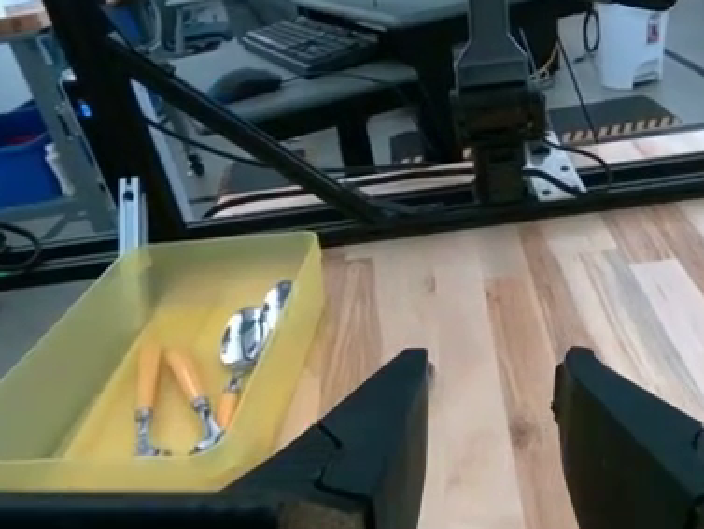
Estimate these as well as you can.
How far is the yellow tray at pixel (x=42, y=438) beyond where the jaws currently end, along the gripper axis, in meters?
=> Something like 0.258 meters.
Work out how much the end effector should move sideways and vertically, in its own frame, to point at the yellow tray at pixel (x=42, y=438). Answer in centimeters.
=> Go 28.5 centimeters to the left and 20.0 centimeters down.
